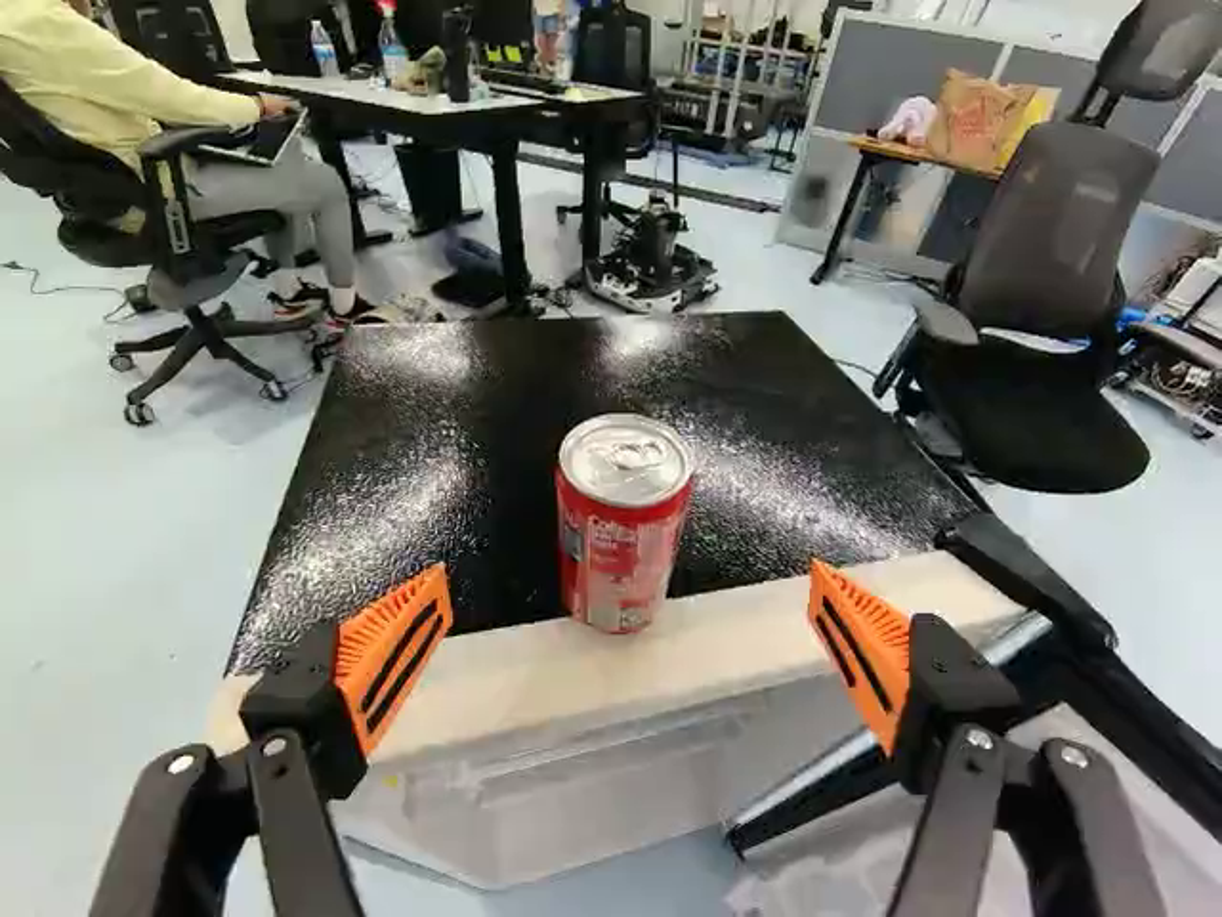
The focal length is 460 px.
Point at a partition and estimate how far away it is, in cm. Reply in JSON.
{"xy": [871, 77], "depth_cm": 242.1}
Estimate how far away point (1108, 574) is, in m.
1.35
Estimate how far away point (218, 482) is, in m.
1.29
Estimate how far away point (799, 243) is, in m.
3.15
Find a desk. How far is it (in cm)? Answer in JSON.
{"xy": [434, 106], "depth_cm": 139.2}
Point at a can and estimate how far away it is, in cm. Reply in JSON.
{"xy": [623, 545], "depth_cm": 18.6}
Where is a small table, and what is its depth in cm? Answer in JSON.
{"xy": [930, 159], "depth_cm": 218.1}
